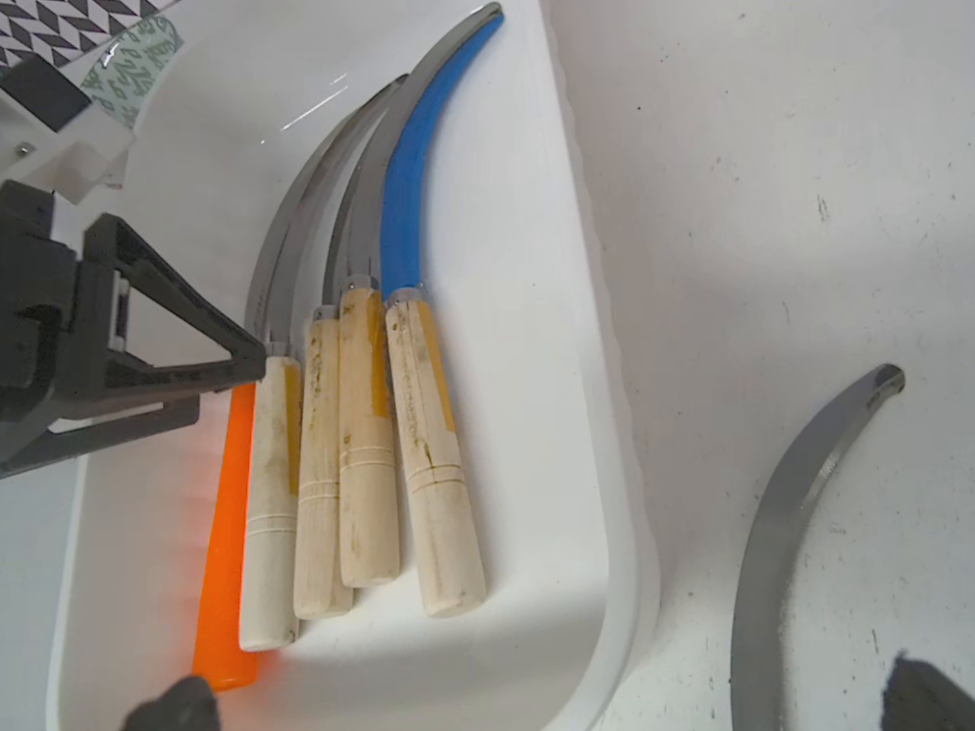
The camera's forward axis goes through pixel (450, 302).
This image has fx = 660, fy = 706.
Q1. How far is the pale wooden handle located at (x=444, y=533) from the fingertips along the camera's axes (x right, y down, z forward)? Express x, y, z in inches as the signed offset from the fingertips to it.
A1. (-0.9, 0.9, 6.0)

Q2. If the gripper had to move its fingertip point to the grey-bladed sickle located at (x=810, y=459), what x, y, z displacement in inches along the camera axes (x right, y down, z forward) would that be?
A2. (3.9, -0.4, 4.7)

